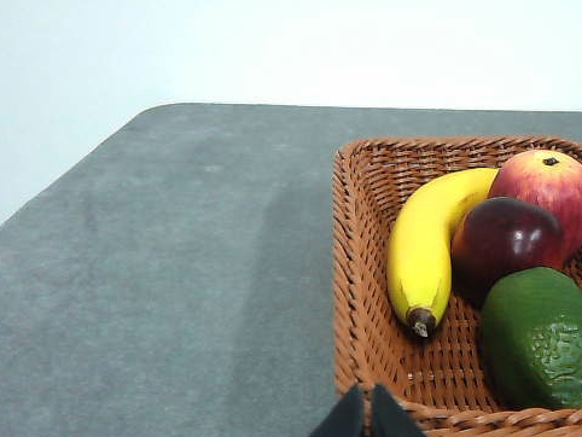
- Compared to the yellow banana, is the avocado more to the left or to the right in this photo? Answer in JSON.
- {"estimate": "right"}
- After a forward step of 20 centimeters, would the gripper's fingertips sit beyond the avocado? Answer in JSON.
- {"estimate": true}
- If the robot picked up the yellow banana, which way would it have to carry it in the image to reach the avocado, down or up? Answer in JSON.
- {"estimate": "down"}
